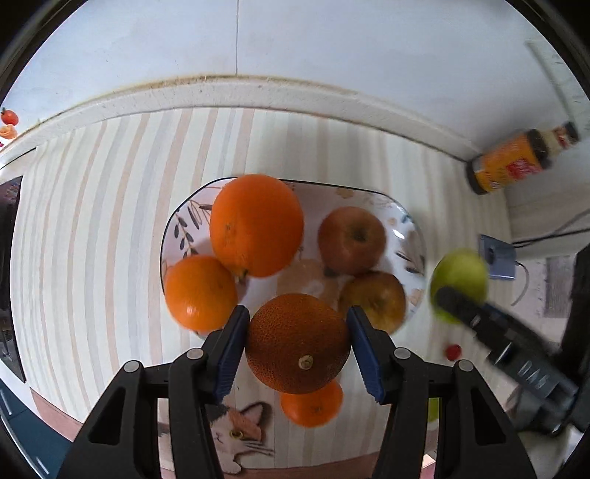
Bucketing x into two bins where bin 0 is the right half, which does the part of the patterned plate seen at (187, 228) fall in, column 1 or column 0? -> Column 1.
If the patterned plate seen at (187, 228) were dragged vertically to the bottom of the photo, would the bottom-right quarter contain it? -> No.
